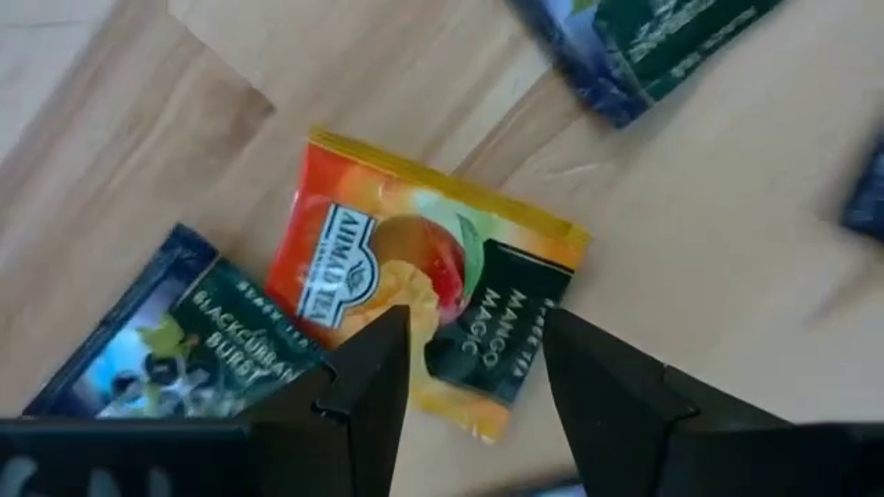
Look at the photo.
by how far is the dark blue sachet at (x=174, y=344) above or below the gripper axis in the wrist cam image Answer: down by 0.008m
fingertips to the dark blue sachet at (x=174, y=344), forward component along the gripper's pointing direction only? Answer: approx. 0.006m
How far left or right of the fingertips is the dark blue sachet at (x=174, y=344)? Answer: left by 0.082m
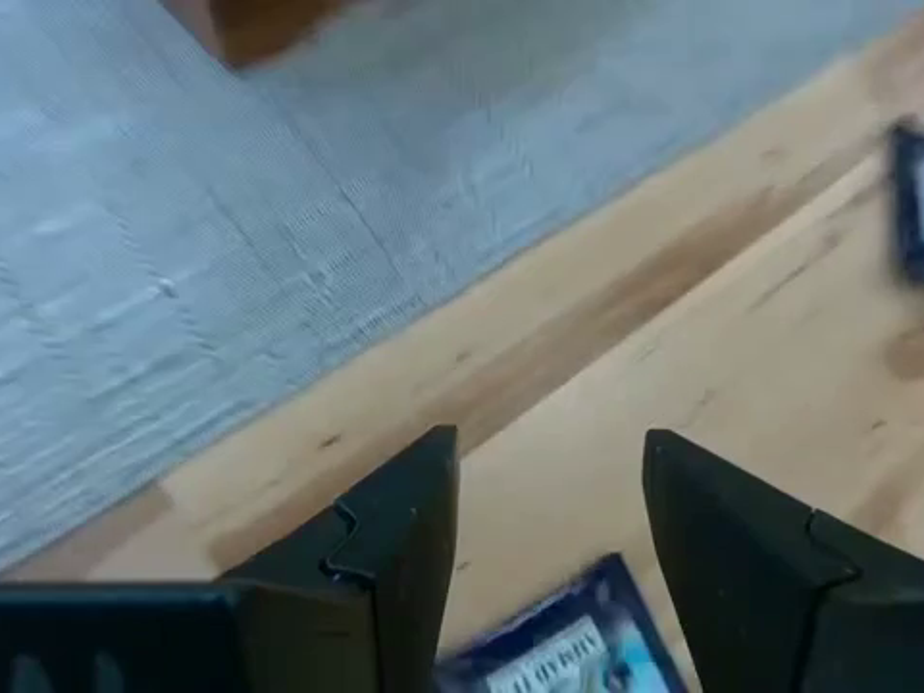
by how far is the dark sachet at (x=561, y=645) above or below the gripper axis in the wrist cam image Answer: down by 0.075m
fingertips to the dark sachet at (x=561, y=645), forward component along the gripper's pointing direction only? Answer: approx. 0.033m
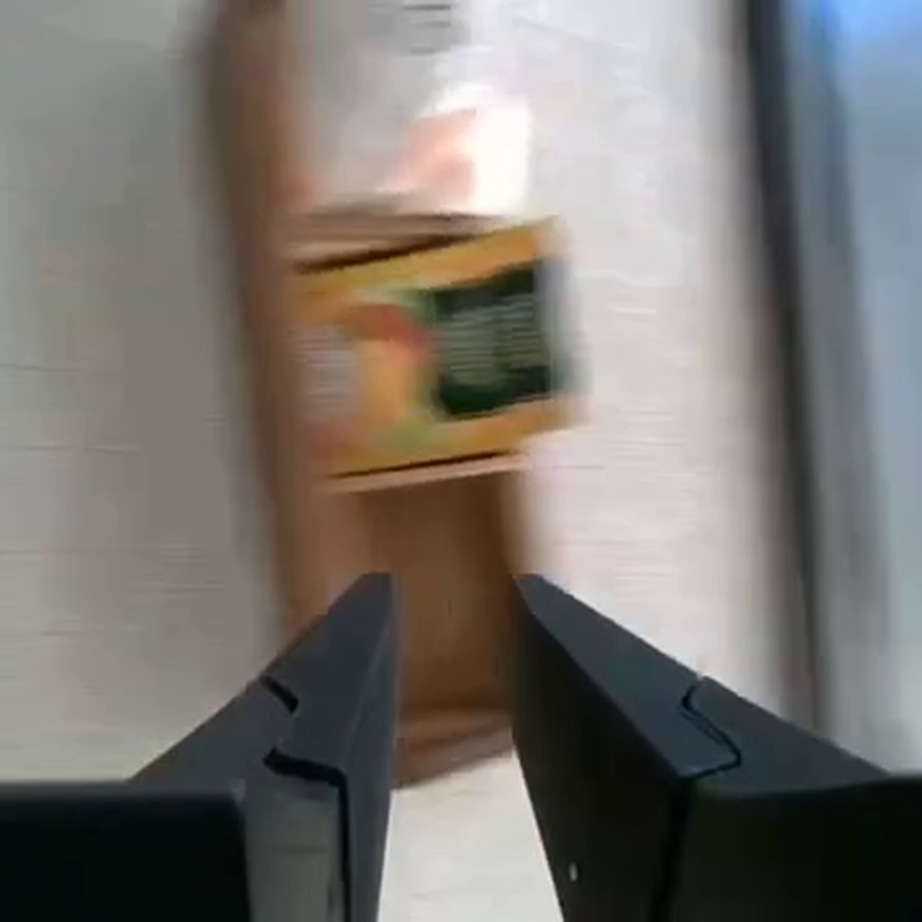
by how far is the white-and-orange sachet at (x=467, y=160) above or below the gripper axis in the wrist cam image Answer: up by 0.053m
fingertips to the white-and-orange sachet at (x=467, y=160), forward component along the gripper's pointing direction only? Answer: approx. 0.160m
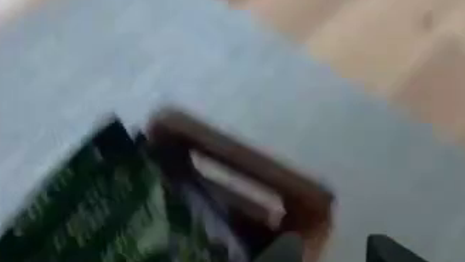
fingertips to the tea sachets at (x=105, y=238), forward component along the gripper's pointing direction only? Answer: approx. 0.024m
